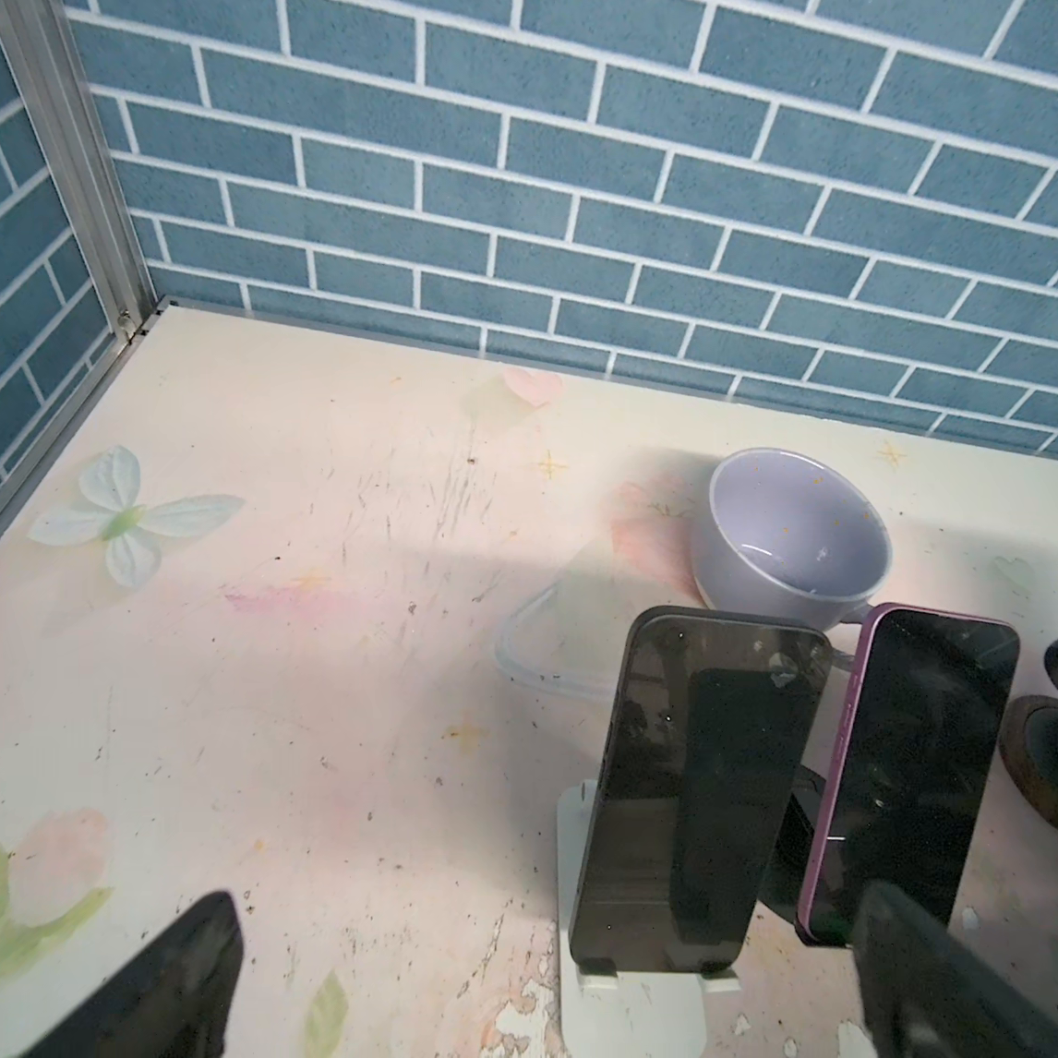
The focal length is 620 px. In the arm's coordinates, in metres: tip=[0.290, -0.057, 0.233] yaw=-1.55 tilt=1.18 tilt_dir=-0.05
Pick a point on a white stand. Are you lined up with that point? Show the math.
White stand: at (631, 1014)
Where the gripper would land if lowered vertically: (435, 1050)
Error right in the image: about 0.085 m
Error up in the image: about 0.012 m
Image right, in the arm's axes = (cos(yaw), sin(yaw)) = (cos(-1.55), sin(-1.55)) = (0.021, -1.000)
Image up, in the arm's axes = (-sin(yaw), cos(yaw)) = (1.000, 0.021)
Move = error right * image right + error up * image up = 0.085 * (0.021, -1.000) + 0.012 * (1.000, 0.021) = (0.014, -0.085) m
Goal = tip + move = (0.290, -0.057) + (0.014, -0.085) = (0.304, -0.142) m
Distance to move = sqrt(0.014^2 + (-0.085)^2) = 0.086 m
Lined up (within 0.02 m)? 0.086 >= 0.02, so no
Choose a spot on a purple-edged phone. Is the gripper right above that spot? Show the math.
Purple-edged phone: at (931, 679)
Where the gripper would land if lowered vertically: (435, 1050)
Error right in the image: about 0.191 m
Error up in the image: about 0.112 m
Image right, in the arm's axes = (cos(yaw), sin(yaw)) = (cos(-1.55), sin(-1.55)) = (0.021, -1.000)
Image up, in the arm's axes = (-sin(yaw), cos(yaw)) = (1.000, 0.021)
Move = error right * image right + error up * image up = 0.191 * (0.021, -1.000) + 0.112 * (1.000, 0.021) = (0.116, -0.189) m
Goal = tip + move = (0.290, -0.057) + (0.116, -0.189) = (0.406, -0.246) m
Distance to move = sqrt(0.116^2 + (-0.189)^2) = 0.222 m
Lined up (within 0.02 m)? 0.222 >= 0.02, so no
